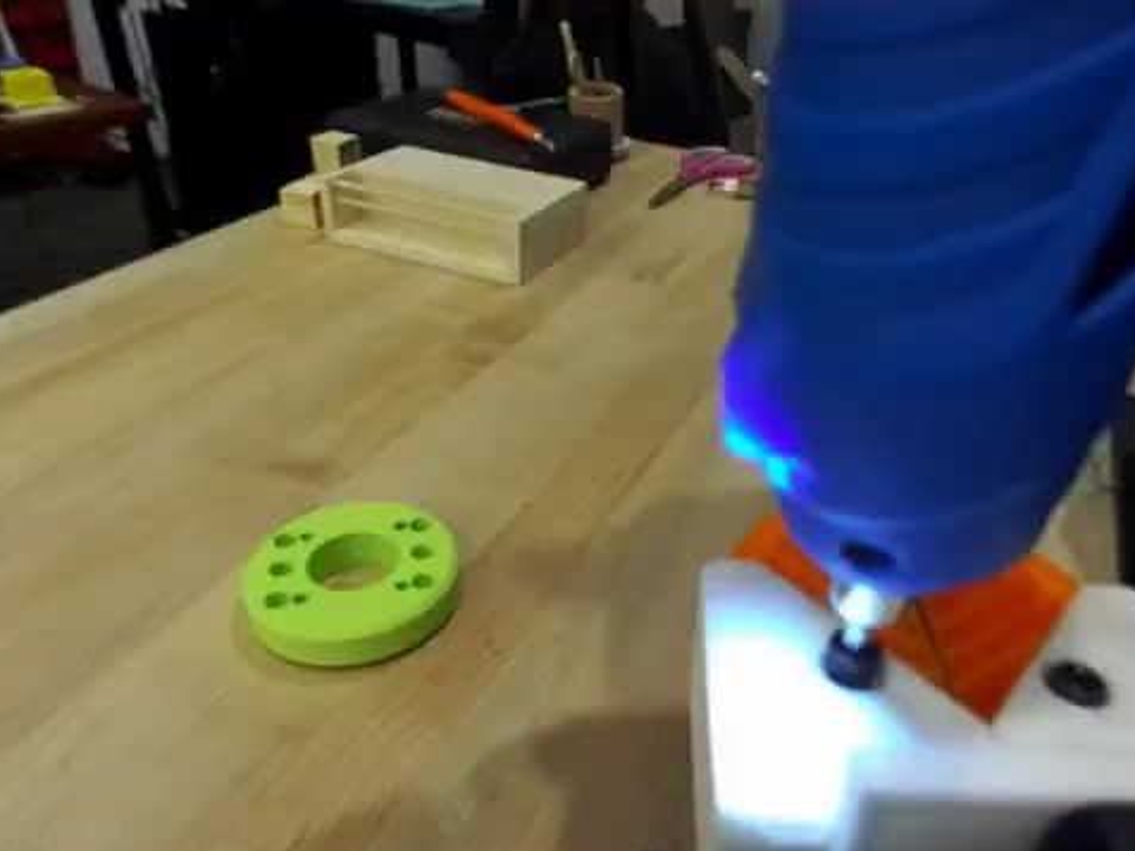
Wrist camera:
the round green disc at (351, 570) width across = 8.7 cm
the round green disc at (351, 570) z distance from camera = 39.1 cm
